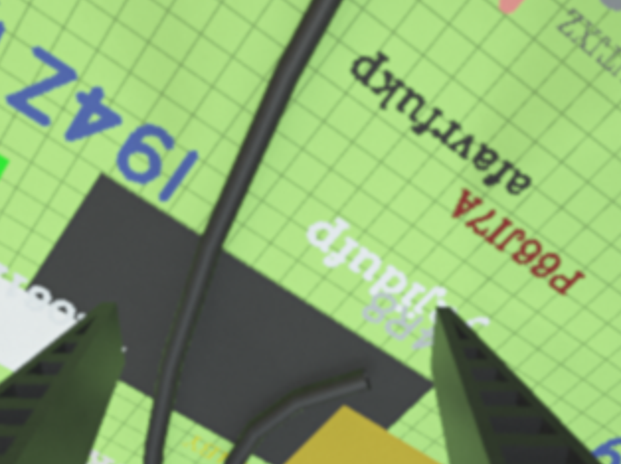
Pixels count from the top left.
Pixel (12, 168) has a depth from the camera of 172 mm.
Pixel (315, 151) has a depth from the camera of 167 mm.
Pixel (0, 338) has a depth from the camera of 198 mm.
Pixel (396, 397) has a depth from the camera of 204 mm.
Pixel (66, 115) has a depth from the camera of 164 mm.
Pixel (426, 72) has a depth from the camera of 157 mm.
The distance between the lens and pixel (165, 265) is 184 mm.
